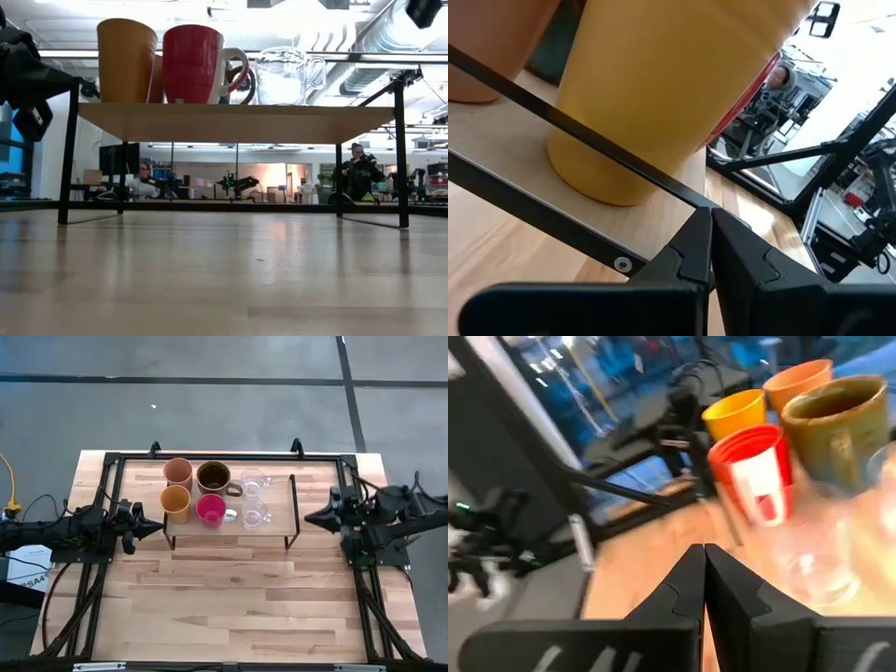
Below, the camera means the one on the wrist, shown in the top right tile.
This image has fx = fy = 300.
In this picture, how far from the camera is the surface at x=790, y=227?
Roughly 72.0cm from the viewpoint.
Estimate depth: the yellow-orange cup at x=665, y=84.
Approximately 12.8cm.
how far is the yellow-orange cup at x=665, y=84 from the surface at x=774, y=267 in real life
It's about 9.0cm.
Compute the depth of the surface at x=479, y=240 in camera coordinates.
About 25.8cm from the camera.
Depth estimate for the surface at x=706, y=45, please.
11.9cm or so.
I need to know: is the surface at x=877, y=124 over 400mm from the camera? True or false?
true
